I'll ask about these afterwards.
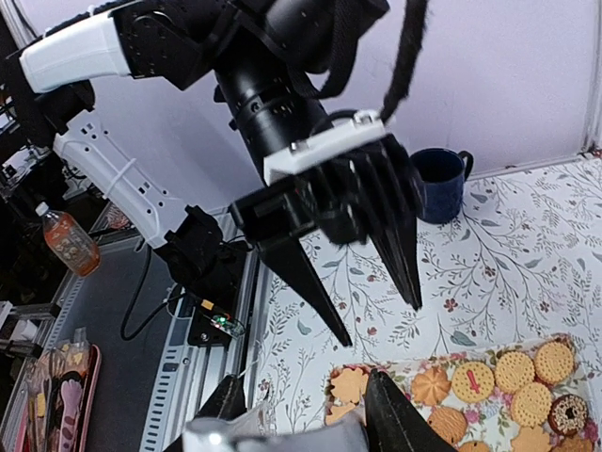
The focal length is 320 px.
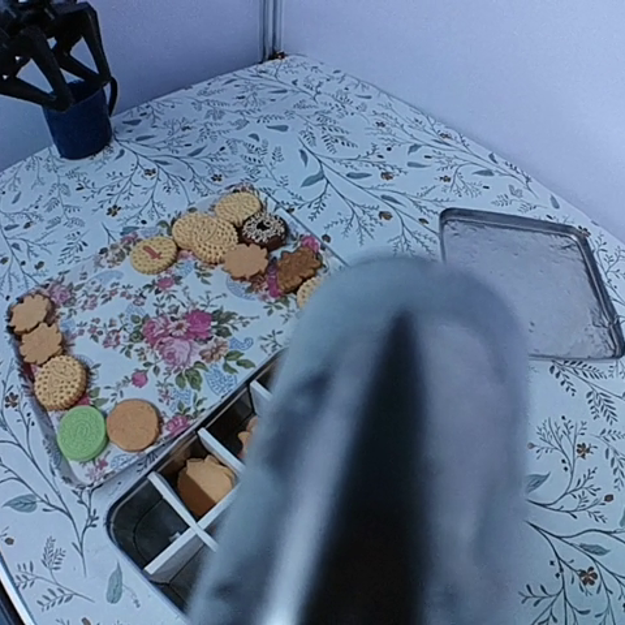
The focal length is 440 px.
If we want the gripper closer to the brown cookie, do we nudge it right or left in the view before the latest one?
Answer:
right
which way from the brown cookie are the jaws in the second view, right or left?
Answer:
right
